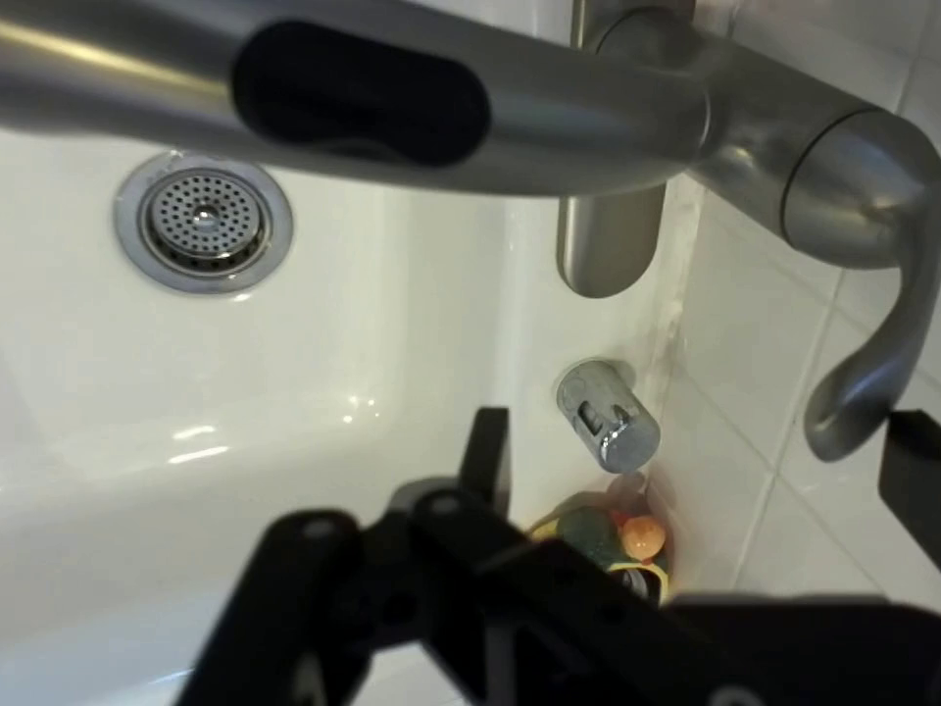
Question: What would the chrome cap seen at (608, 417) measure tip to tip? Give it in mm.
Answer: 78 millimeters

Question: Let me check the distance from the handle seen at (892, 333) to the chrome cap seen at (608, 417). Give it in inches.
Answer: 10 inches

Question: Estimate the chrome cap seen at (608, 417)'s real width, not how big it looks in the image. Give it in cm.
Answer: 4 centimeters

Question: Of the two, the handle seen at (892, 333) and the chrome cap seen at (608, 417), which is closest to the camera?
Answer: the handle

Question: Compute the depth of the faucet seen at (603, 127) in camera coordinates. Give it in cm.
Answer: 15 centimeters

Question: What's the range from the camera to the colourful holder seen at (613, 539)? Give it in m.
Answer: 0.51 meters

